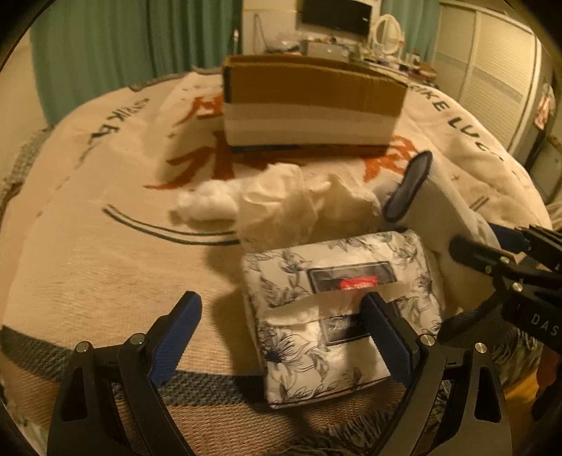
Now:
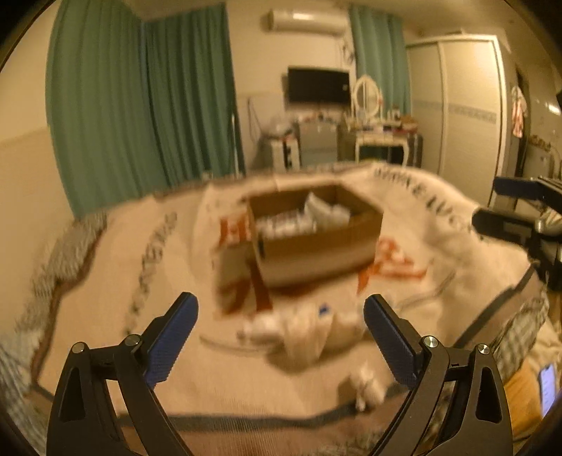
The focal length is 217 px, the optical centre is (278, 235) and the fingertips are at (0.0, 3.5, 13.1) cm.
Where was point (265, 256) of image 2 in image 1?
[232, 99]
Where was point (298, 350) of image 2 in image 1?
[259, 235]
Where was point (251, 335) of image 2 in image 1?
[190, 211]
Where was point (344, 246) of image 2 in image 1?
[351, 110]
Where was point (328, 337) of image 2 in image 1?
[320, 210]
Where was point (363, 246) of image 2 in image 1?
[376, 122]
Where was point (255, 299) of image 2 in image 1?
[213, 168]
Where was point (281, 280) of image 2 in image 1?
[253, 138]
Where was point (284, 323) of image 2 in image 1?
[241, 189]
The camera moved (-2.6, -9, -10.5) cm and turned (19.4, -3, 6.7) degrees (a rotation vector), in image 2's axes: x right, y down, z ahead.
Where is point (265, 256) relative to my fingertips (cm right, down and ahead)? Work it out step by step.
Same point in image 1: (232, 99)
Lens distortion: too large to triangulate
Depth by eye ≈ 29.3 cm
Right of the camera = (x - centre x) × depth / focal length = (265 - 278) × 29.3 / 217 = -1.8 cm
Down from the camera = (y - centre y) × depth / focal length = (256 - 235) × 29.3 / 217 = 2.8 cm
From the fingertips = (right, down, depth) - fingertips = (-1.8, 2.8, 29.3) - (0.0, 3.5, 13.1) = (-1.8, -0.7, 16.2) cm
Would closing now pinch that exact spot? no
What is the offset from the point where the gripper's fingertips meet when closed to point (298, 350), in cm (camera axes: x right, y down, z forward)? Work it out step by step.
Same point in image 1: (259, 235)
Lens distortion: too large to triangulate
Depth by eye ≈ 22.5 cm
Right of the camera ≈ 2.2 cm
Down from the camera ≈ 13.2 cm
From the fingertips = (right, down, depth) - fingertips = (2.2, 13.2, 22.5) - (0.0, 3.5, 13.1) = (2.2, 9.7, 9.4) cm
Would closing now pinch that exact spot? no
